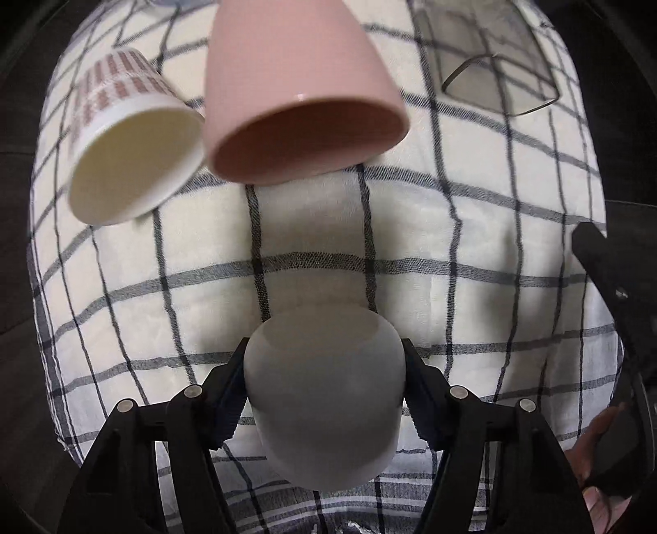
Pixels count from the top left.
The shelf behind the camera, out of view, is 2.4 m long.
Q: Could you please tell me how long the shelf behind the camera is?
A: 2.4 m
Q: Which is at less depth: the white cup at (325, 394) or the pink cup at (300, 103)?
A: pink cup
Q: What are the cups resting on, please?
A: A checked cloth
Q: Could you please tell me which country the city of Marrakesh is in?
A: Marrakesh is in Morocco.
Q: Find the distance between the spot at pixel (291, 250) and the camera. [centimetres] Leave out the unit.
A: 12.9
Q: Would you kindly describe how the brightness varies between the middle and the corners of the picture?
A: The middle is fairly well lit, while the corners are much darker.
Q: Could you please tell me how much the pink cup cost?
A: I'm sorry, but I can't tell its price from the photo.
